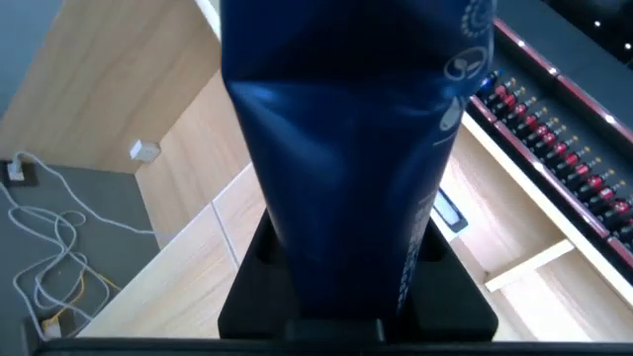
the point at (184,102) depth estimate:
118.7 cm
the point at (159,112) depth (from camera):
116.8 cm
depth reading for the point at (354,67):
4.5 cm
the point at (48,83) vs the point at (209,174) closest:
the point at (48,83)
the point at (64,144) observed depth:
109.0 cm
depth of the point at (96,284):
99.4 cm
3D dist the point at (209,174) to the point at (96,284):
49.2 cm
